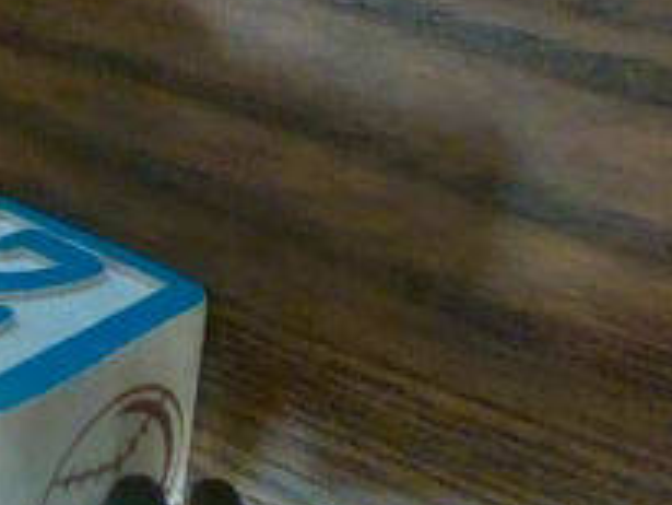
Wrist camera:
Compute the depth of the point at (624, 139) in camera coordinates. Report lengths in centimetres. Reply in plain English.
7.9 cm.
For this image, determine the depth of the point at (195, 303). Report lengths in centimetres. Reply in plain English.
The point at (195, 303) sits about 9.8 cm away.
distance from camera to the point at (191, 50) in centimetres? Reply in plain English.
Roughly 9.4 cm.
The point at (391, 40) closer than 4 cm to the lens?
nope
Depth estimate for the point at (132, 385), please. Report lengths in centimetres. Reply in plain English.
I'd estimate 9.1 cm.
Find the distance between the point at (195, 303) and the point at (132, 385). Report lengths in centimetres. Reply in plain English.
Straight line: 1.0 cm.
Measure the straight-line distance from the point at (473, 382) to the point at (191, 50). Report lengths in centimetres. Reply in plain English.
Roughly 3.7 cm.
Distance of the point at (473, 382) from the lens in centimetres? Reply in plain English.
Estimated at 9.1 cm.
